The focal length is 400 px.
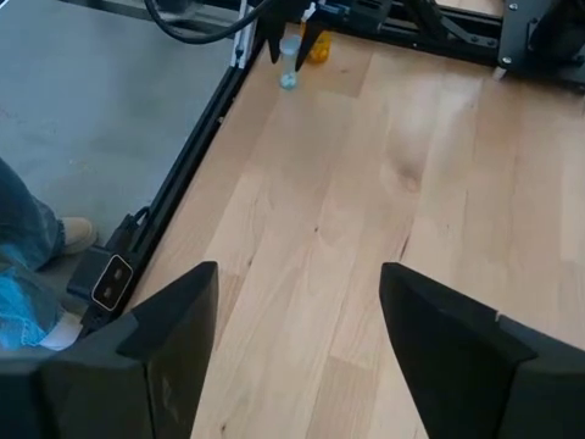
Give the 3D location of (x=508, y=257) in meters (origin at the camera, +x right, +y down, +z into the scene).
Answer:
(0.211, 0.037, 0.400)

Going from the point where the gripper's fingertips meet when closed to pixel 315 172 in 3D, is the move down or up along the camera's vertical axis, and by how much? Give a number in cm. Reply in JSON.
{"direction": "up", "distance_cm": 7.0}

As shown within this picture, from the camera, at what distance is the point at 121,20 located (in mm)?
1716

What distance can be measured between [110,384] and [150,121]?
1552 mm

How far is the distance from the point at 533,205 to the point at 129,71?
1.594 metres

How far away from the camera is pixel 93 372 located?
1.69 inches

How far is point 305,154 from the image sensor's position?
1.475ft

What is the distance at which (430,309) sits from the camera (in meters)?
0.082

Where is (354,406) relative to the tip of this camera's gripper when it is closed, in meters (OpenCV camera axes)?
(0.048, 0.138, 0.222)

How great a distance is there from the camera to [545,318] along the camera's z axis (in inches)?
14.69

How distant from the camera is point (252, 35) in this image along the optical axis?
50.2cm

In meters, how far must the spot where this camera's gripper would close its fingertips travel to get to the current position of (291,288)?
0.271

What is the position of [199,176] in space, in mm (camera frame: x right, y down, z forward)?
(-105, -48, 432)

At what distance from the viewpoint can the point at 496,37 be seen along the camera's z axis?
1.754 feet

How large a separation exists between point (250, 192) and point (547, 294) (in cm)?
30.4

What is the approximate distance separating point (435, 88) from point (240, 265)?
1.084ft

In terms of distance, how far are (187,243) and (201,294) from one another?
1.058 ft

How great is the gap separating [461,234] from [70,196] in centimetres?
129.9

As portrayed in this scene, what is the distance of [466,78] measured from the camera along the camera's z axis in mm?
511

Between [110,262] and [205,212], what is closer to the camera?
[110,262]

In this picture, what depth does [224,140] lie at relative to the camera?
17.91 inches

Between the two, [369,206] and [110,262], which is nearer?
[110,262]

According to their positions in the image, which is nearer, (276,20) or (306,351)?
(306,351)

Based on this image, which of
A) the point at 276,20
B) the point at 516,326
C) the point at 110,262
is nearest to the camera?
the point at 516,326

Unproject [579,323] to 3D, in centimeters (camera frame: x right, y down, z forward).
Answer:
(25.8, 9.4, 37.3)

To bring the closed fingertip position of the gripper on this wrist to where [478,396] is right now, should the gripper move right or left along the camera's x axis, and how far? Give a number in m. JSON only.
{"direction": "right", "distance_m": 0.029}

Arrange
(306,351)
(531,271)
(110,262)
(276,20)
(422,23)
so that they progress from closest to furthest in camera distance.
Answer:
(110,262)
(306,351)
(531,271)
(276,20)
(422,23)
